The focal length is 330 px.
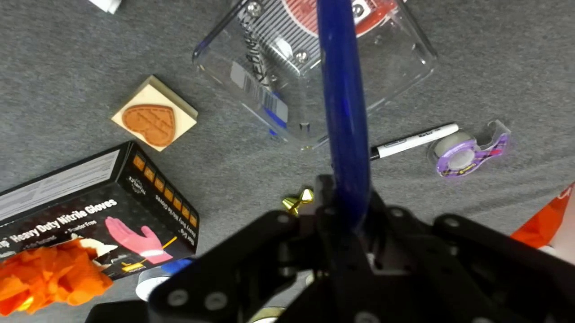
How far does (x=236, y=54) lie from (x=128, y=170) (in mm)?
143

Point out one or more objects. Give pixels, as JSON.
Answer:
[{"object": "thick blue marker", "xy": [344, 89]}]

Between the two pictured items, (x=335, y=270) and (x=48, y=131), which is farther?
(x=48, y=131)

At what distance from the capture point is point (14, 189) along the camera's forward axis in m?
0.339

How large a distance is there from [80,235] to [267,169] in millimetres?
194

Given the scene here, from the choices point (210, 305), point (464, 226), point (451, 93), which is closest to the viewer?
point (210, 305)

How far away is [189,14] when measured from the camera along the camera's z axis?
0.249m

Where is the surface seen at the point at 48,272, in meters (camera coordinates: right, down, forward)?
(-0.208, 0.096, 0.289)

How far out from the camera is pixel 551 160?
1.378ft

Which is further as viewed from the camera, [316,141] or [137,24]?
[316,141]

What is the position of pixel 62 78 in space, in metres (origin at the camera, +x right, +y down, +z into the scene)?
(-0.185, -0.070, 0.271)

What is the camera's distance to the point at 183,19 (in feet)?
0.825

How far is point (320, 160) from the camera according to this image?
14.65 inches

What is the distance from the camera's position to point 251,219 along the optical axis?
426 mm

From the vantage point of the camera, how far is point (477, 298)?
0.247 ft

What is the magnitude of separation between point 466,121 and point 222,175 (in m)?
0.274

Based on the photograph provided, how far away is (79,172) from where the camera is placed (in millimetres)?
311

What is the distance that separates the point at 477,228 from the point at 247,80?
8.87 inches
